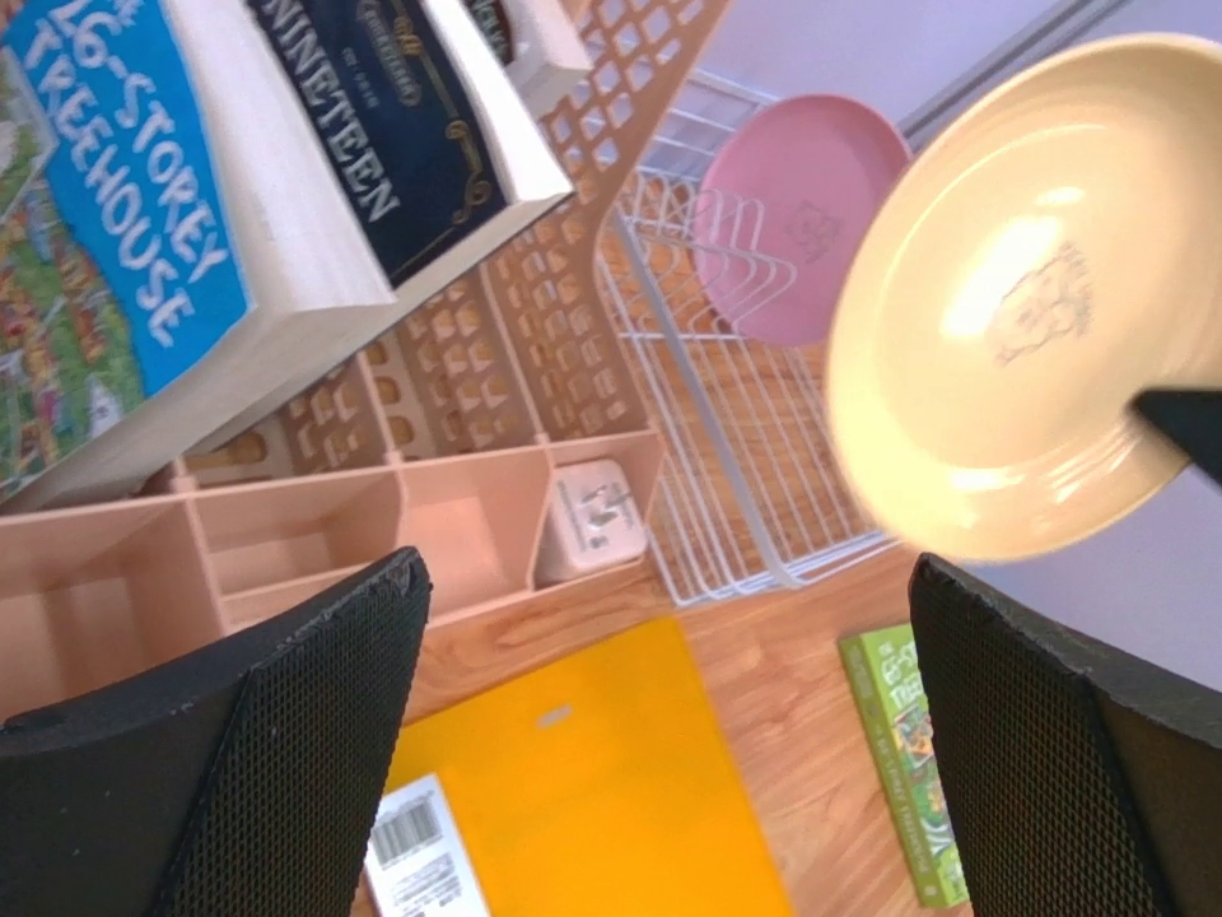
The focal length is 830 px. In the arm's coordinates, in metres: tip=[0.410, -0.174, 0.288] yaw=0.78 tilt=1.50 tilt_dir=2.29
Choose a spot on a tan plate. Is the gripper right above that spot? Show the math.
Tan plate: at (1073, 278)
Spot straight below the gripper: (219, 810)
Gap right in the picture: about 0.178 m
Gap up in the picture: about 0.176 m
Picture right, in the arm's axes = (cos(yaw), sin(yaw)) = (cos(0.78), sin(0.78)) = (0.711, 0.703)
Picture up, in the arm's axes = (-sin(yaw), cos(yaw)) = (-0.703, 0.711)
Move = gap right * picture right + gap up * picture up = 0.178 * (0.711, 0.703) + 0.176 * (-0.703, 0.711) = (0.003, 0.250) m
Goal = tip + move = (0.410, -0.174) + (0.003, 0.250) = (0.413, 0.076) m
Length of the move = sqrt(0.003^2 + 0.250^2) = 0.250 m
Lined up (within 0.02 m)? 0.250 >= 0.02, so no
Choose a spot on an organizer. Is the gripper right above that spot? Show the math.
Organizer: at (15, 609)
Spot straight below the gripper: (219, 810)
Gap right in the picture: about -0.091 m
Gap up in the picture: about 0.056 m
Picture right, in the arm's axes = (cos(yaw), sin(yaw)) = (cos(0.78), sin(0.78)) = (0.711, 0.703)
Picture up, in the arm's axes = (-sin(yaw), cos(yaw)) = (-0.703, 0.711)
Move = gap right * picture right + gap up * picture up = -0.091 * (0.711, 0.703) + 0.056 * (-0.703, 0.711) = (-0.104, -0.024) m
Goal = tip + move = (0.410, -0.174) + (-0.104, -0.024) = (0.306, -0.198) m
Length of the move = sqrt((-0.104)^2 + (-0.024)^2) = 0.107 m
Lined up (within 0.02 m)? 0.107 >= 0.02, so no
